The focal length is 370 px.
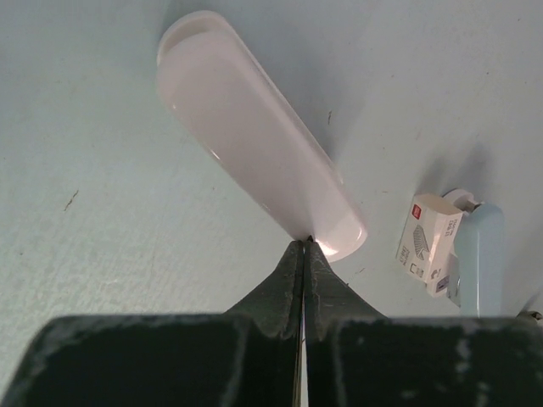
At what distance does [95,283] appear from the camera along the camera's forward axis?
166 millimetres

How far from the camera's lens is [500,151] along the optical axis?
25.2 centimetres

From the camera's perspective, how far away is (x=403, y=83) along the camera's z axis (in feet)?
0.604

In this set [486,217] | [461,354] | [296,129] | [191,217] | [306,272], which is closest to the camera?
[461,354]

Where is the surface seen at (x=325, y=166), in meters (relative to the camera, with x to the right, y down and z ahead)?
(0.021, -0.014, 0.140)

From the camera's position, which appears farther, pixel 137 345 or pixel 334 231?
pixel 334 231

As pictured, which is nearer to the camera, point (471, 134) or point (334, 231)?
point (334, 231)

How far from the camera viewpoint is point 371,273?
25.5cm

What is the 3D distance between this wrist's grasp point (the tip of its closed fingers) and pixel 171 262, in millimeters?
68

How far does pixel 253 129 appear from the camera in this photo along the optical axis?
12.9 centimetres

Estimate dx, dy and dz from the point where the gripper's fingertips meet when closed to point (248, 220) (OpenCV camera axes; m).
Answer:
(-0.025, -0.010, 0.036)

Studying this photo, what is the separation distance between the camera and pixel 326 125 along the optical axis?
0.580 ft

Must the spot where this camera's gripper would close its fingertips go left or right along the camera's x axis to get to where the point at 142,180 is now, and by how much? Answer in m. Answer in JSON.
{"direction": "left", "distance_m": 0.065}

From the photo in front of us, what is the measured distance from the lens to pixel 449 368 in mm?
29

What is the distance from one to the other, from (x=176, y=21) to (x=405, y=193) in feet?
0.543

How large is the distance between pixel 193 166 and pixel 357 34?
9.3cm

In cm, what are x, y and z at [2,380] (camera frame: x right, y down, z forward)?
(-11.7, 7.8, 17.1)

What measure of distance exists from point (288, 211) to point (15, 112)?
9.5 cm

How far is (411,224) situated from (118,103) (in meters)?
0.187

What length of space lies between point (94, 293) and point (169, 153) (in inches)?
2.87

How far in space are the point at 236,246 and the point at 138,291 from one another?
0.050m

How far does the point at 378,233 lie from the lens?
0.236 meters

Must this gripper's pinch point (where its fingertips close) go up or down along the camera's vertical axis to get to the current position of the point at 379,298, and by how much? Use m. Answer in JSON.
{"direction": "down", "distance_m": 0.056}

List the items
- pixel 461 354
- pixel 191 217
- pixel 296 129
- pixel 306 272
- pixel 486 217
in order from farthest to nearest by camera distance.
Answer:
pixel 486 217 → pixel 191 217 → pixel 296 129 → pixel 306 272 → pixel 461 354

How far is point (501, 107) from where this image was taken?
0.228m

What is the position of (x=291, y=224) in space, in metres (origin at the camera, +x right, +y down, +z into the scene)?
(0.008, 0.008, 0.144)
